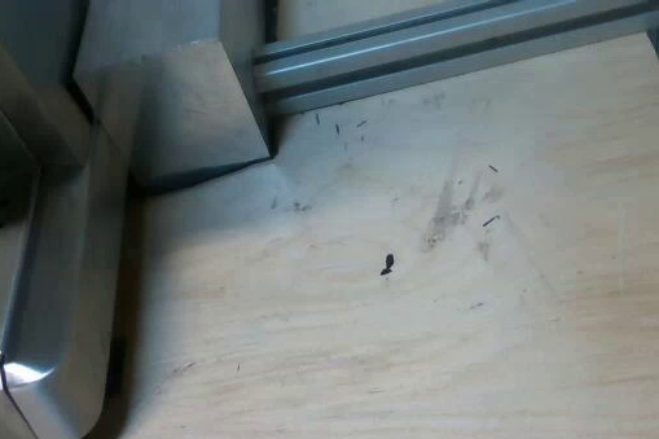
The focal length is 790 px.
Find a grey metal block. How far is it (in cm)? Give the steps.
Pixel: (163, 65)
Opposite edges: (85, 96), (254, 88)
Size in the image = sqrt((254 - 85)^2 + (96 - 88)^2) = 169 px
Real size ≈ 8.4 cm
Distance = focal length * real size / size in the image = 790 * 8.4 / 169 = 39.3 cm
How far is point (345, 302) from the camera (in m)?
0.379
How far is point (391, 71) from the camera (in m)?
0.459
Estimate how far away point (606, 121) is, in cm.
41.8
